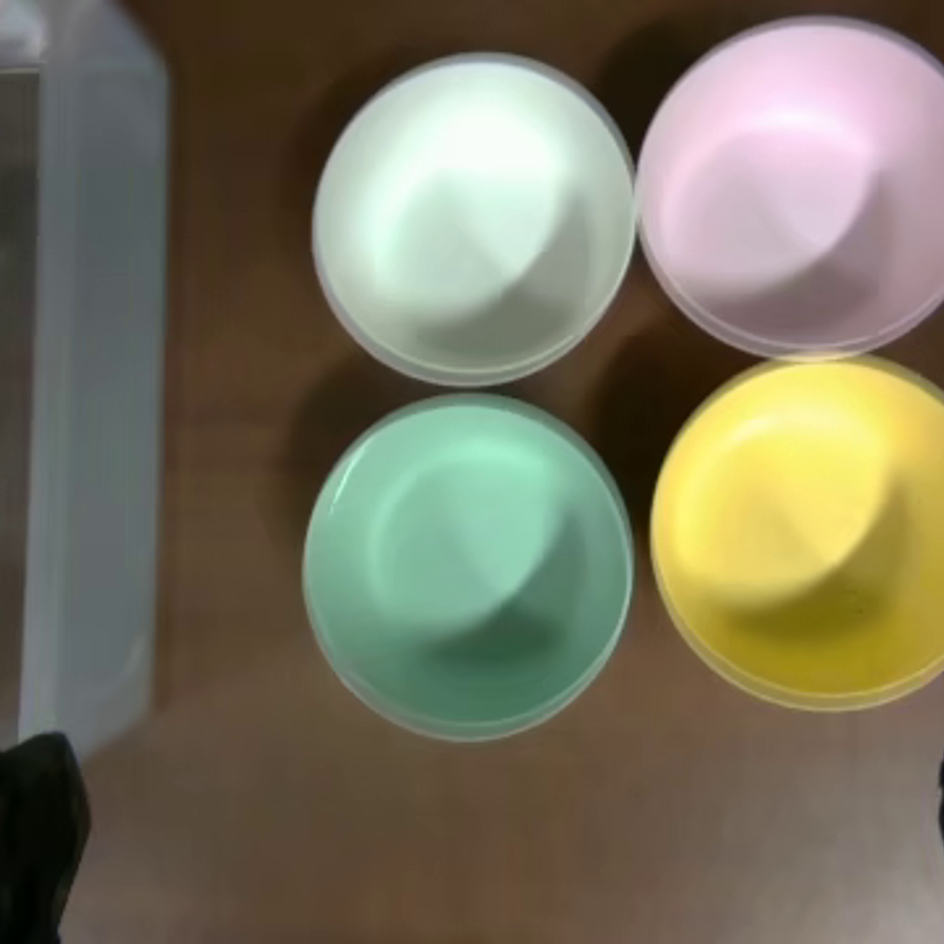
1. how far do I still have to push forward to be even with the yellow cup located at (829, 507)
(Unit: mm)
229 millimetres
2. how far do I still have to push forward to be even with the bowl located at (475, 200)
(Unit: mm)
302 millimetres
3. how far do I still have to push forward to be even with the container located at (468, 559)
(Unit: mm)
234 millimetres
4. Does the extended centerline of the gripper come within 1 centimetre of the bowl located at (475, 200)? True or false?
false
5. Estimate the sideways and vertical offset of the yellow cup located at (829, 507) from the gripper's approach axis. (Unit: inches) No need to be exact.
right by 5 inches / down by 3 inches
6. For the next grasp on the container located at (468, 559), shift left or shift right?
left
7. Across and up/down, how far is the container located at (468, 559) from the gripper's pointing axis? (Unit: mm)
left by 12 millimetres / down by 110 millimetres
